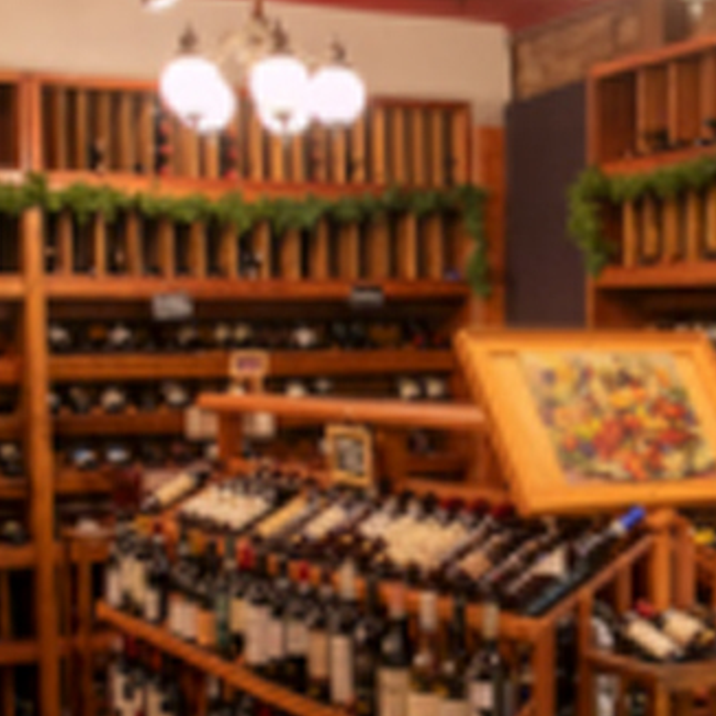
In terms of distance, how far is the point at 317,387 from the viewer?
23.4ft

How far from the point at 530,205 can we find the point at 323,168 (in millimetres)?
1181

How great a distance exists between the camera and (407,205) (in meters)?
7.13

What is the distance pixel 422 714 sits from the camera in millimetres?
3080

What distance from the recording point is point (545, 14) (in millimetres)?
7743

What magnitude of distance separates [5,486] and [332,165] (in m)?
2.29

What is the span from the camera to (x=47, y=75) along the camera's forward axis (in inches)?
250

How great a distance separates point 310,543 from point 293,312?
343cm

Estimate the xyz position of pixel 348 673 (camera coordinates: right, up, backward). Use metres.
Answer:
(-0.02, -0.76, -3.38)

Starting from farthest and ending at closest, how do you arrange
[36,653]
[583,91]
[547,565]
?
[583,91] > [36,653] > [547,565]

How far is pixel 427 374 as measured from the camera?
7461 millimetres

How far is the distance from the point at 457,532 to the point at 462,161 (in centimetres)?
421

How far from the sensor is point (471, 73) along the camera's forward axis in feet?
26.0

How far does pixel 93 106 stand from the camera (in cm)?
668

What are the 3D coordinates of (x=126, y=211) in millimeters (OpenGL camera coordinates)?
(-1045, 655, -6395)

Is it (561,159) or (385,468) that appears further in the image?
(561,159)

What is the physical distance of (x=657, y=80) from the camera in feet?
21.3

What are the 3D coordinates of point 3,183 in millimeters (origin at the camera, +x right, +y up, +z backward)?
(-1529, 753, -6084)

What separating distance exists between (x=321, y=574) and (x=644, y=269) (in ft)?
9.75

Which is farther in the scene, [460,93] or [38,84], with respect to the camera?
[460,93]

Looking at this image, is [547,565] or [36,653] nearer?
[547,565]

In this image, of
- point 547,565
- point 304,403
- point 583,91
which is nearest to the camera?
point 547,565

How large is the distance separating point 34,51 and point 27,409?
5.64 ft
